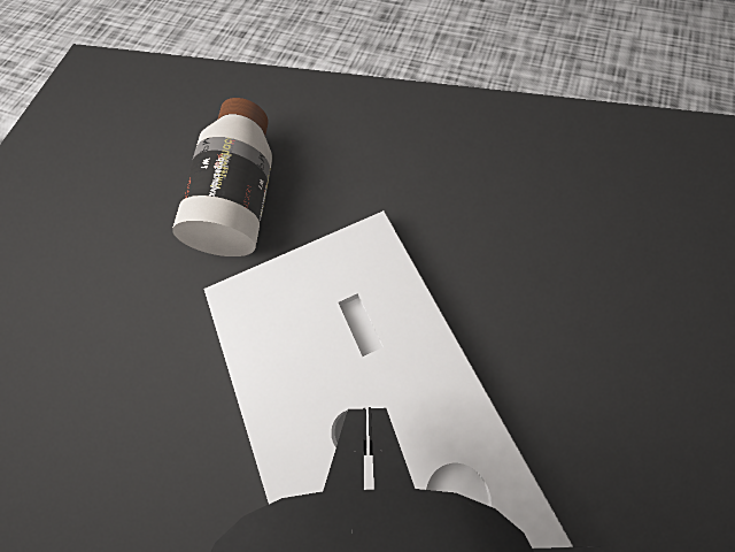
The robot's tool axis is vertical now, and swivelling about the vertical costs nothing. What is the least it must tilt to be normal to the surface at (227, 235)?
~90 degrees
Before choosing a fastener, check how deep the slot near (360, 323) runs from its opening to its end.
~0.7cm
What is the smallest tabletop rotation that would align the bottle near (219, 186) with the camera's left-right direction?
~87 degrees
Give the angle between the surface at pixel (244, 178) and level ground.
~49 degrees
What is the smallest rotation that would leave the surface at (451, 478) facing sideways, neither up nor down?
~90 degrees
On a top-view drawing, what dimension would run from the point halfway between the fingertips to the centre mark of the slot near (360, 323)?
~4.6cm
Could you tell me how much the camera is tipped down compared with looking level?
~68 degrees
